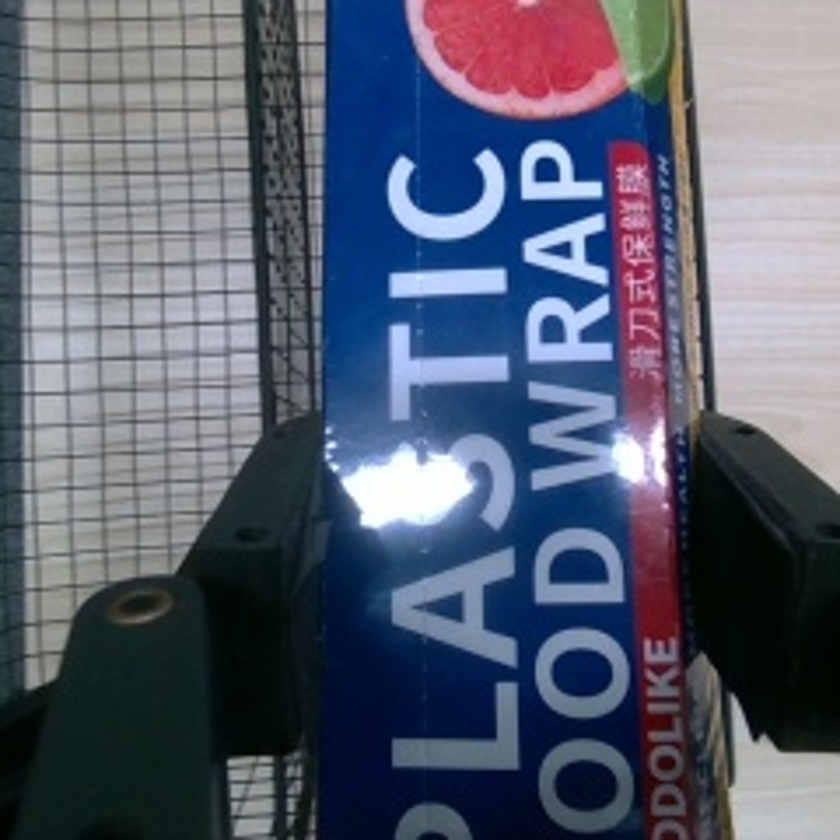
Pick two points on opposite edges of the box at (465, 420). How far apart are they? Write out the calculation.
Real span ~ 4.1 cm
Endpoints: (327, 420), (687, 420)
Apparent span = 687 - 327 = 360 px
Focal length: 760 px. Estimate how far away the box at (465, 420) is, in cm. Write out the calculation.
Depth = focal length * real span / apparent span = 760 * 4.1 / 360 = 8.7 cm
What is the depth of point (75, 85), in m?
0.345
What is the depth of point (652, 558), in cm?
8.1
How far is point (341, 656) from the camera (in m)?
0.083
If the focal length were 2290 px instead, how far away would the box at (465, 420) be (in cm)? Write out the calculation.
Depth = focal length * real span / apparent span = 2290 * 4.1 / 360 = 26.1 cm
